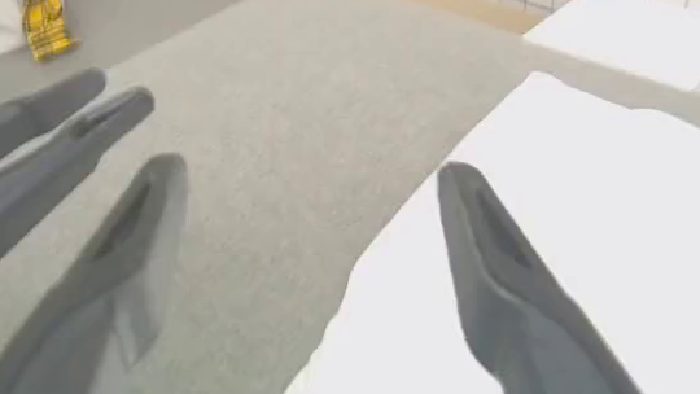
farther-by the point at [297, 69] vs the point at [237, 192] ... 3.8 in
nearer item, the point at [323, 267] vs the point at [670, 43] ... the point at [323, 267]
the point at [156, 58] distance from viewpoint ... 19.4 in
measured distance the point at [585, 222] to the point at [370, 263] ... 4.0 in
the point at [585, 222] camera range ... 12.3 in
